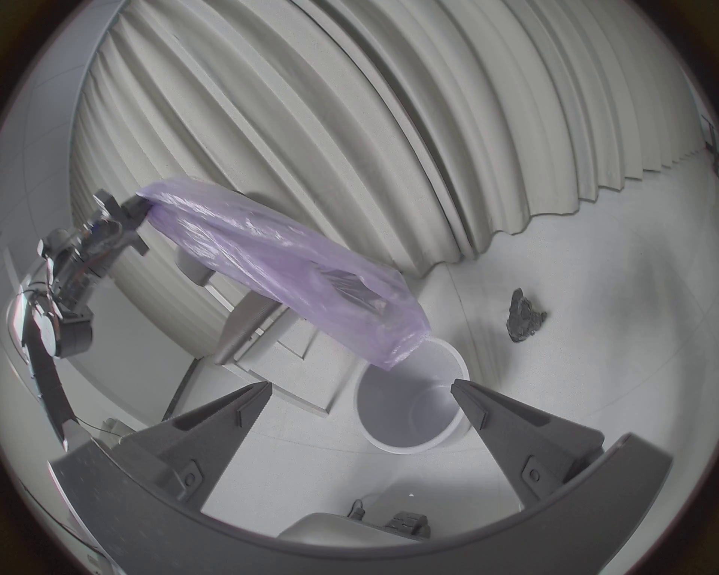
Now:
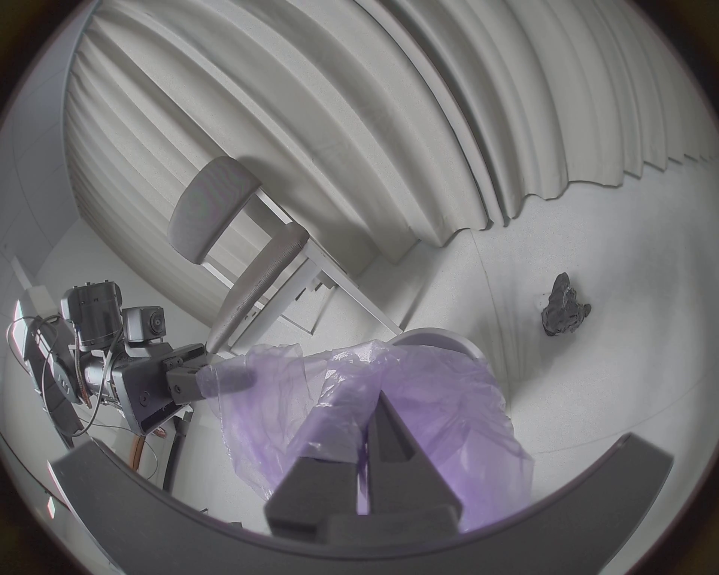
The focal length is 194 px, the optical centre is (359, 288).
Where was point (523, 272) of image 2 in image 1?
[491, 294]
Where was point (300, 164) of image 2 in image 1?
[300, 204]
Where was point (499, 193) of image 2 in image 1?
[468, 230]
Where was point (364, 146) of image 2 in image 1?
[357, 192]
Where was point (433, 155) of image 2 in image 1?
[413, 201]
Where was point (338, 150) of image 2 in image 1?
[335, 195]
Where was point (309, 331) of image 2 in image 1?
[300, 357]
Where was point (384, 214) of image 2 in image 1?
[371, 250]
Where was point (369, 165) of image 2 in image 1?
[360, 208]
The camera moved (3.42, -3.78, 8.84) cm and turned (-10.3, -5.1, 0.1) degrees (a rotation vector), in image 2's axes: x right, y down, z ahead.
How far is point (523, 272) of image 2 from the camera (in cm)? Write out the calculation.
Same point in image 1: (491, 294)
Lens distortion: too large to triangulate
Depth by eye: about 44.9 cm
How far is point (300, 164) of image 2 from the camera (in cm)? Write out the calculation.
Same point in image 1: (300, 204)
Lens distortion: too large to triangulate
Depth by eye: about 64.3 cm
